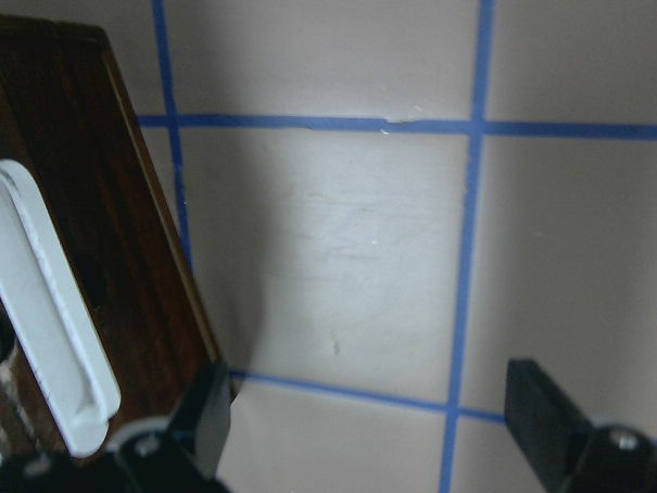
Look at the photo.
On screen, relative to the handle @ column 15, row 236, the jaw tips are lower.
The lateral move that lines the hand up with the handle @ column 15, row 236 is 18.7 cm left.
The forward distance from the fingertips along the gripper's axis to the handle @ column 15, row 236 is 12.2 cm.
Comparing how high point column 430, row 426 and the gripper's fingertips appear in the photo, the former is lower.
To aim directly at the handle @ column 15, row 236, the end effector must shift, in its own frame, up.
